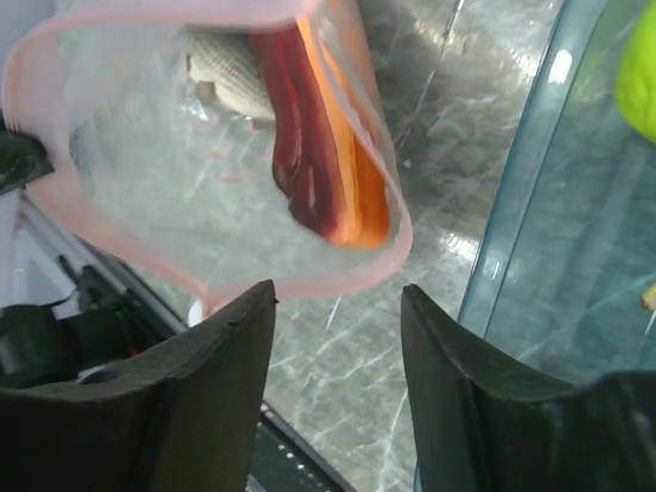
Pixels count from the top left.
**Question:** Estimate the distance from the camera to point x=644, y=189. Tell me briefly.
**Answer:** Point x=644, y=189 is at a depth of 22.8 cm.

**Question:** Using depth, how far is point x=30, y=339 from point x=650, y=184? Tell me briefly.
**Answer:** Point x=30, y=339 and point x=650, y=184 are 51.3 cm apart.

**Question:** How far off is point x=17, y=282 from whoever took this picture? Tell me briefly.
**Answer:** Point x=17, y=282 appears at a camera distance of 74.5 cm.

**Question:** What's the camera depth reading for point x=650, y=184? Tell me briefly.
**Answer:** The picture puts point x=650, y=184 at a depth of 22.6 cm.

**Question:** When you look at this photo, can you tell me which of the two, point x=145, y=451 or point x=392, y=376, is positioned farther away from the camera that took it? Answer in a sentence.
**Answer:** Comparing point x=145, y=451 with point x=392, y=376, the object at greater depth is point x=392, y=376.

